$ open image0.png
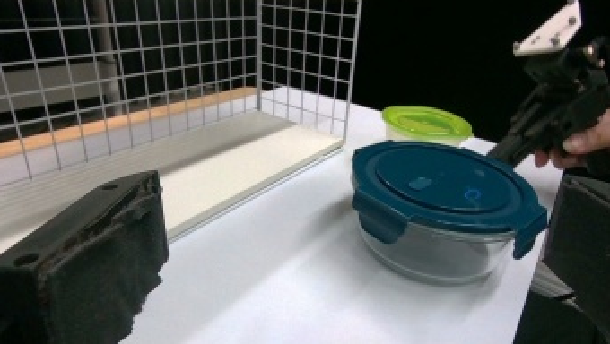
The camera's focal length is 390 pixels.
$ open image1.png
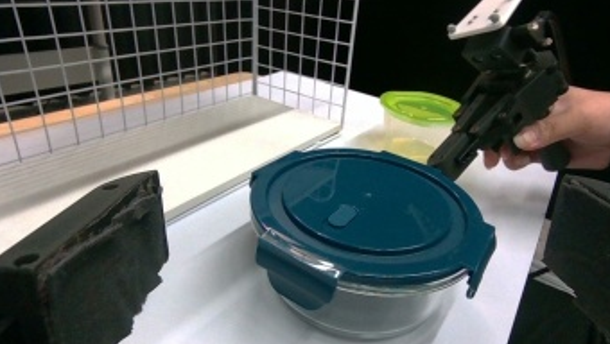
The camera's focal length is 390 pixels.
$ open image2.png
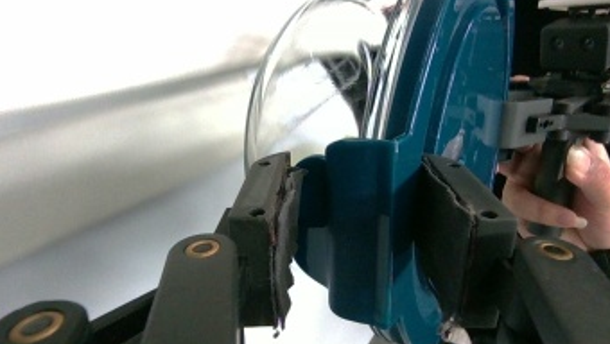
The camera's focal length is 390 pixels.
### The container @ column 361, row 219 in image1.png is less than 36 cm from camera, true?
yes

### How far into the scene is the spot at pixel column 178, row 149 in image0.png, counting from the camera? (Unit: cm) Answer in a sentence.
I'd say 45.1 cm.

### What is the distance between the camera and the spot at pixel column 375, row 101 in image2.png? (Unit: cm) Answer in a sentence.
Its depth is about 10.2 cm.

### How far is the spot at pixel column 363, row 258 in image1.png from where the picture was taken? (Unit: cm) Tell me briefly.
Roughly 20.6 cm from the viewpoint.

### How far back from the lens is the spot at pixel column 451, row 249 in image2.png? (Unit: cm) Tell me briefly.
Around 7.9 cm.

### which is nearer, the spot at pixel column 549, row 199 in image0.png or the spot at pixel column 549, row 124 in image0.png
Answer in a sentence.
It's the spot at pixel column 549, row 124 in image0.png.

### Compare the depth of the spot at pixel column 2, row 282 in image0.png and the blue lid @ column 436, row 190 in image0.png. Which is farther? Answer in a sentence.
It would be the blue lid @ column 436, row 190 in image0.png.

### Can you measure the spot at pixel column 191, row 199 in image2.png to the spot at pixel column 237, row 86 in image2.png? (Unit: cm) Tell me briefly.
Looks like 15.3 cm.

